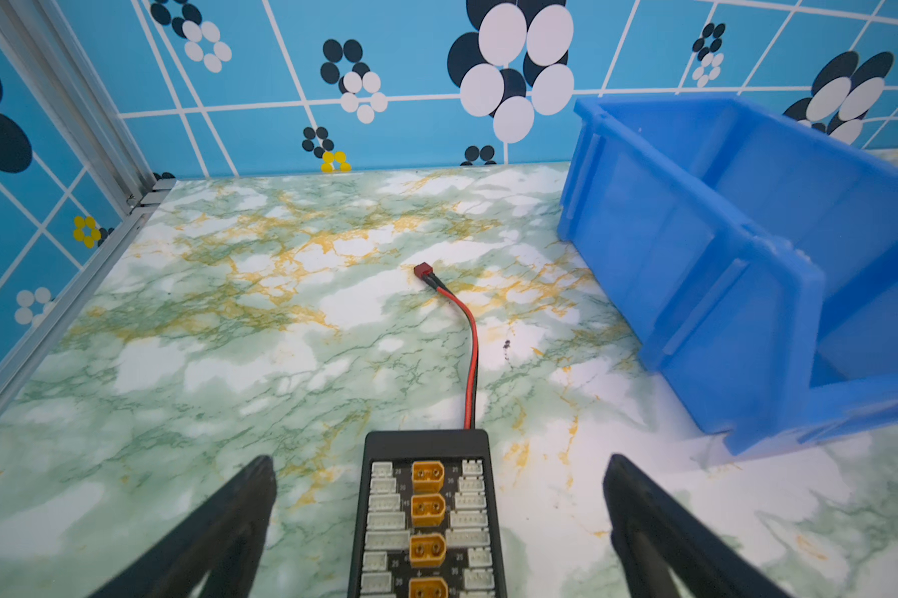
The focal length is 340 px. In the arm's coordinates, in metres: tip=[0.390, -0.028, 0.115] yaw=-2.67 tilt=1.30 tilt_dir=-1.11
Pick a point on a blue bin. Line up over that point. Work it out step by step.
Blue bin: pixel (729, 220)
Where the gripper would land: (424, 549)
Offset right in the picture ~ 0.149 m
Offset up in the picture ~ 0.107 m
Picture right, in the arm's axes = (cos(yaw), sin(yaw)) = (cos(-2.67), sin(-2.67)) = (-0.891, -0.454)
Picture up, in the arm's axes = (-sin(yaw), cos(yaw)) = (0.454, -0.891)
Move = offset right * picture right + offset up * picture up = 0.149 * (-0.891, -0.454) + 0.107 * (0.454, -0.891) = (-0.084, -0.163) m
Target = tip + move = (0.390, -0.028) + (-0.084, -0.163) = (0.306, -0.191) m
Distance to move = sqrt((-0.084)**2 + (-0.163)**2) = 0.183 m
Lined up to begin with (within 0.02 m)? 0.183 >= 0.02, so no
